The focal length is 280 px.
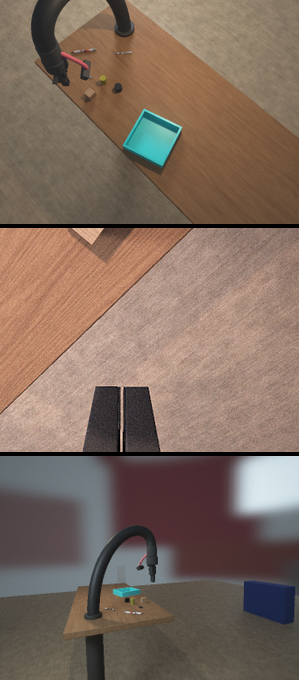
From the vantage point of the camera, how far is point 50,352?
0.845 ft

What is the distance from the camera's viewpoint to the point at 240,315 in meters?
1.091

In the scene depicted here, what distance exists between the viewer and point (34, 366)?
0.865 ft

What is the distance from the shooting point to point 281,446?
1548mm

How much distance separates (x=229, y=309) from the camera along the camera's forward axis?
1.073 metres

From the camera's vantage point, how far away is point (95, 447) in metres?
0.081

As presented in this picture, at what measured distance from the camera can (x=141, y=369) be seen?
1.173 metres
